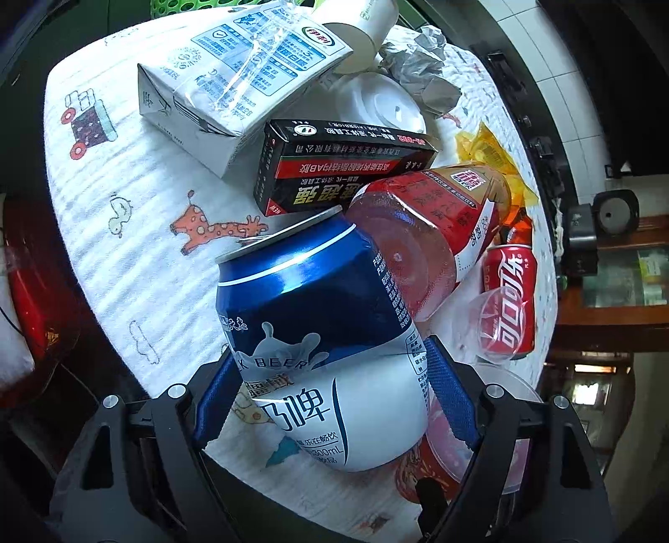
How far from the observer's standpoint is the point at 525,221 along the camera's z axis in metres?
0.23

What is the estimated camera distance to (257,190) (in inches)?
4.65

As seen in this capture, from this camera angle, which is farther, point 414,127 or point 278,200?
point 414,127

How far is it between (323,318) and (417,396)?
5.6 centimetres

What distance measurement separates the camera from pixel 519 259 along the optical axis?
0.20 meters

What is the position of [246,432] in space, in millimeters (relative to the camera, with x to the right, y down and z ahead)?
(-49, 88, 114)

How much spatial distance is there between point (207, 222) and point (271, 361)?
7.3 centimetres

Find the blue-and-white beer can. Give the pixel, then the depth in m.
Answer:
[322,342], 0.082 m

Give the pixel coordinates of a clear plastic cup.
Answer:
[497, 321]

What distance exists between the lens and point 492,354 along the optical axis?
205 mm

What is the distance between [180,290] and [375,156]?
0.12 m

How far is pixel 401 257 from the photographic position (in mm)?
111

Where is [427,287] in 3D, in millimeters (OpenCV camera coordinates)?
(40, 8, 109)

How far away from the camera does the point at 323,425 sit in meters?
0.09

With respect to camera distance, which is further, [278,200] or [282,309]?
[278,200]

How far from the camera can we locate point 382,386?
3.53 inches

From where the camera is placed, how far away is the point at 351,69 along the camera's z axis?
0.14 meters

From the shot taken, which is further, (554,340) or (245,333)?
(554,340)

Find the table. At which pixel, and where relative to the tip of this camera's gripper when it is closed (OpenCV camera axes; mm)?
[138, 233], offset (-91, -51, -38)

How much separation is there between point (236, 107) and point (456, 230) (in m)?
0.10
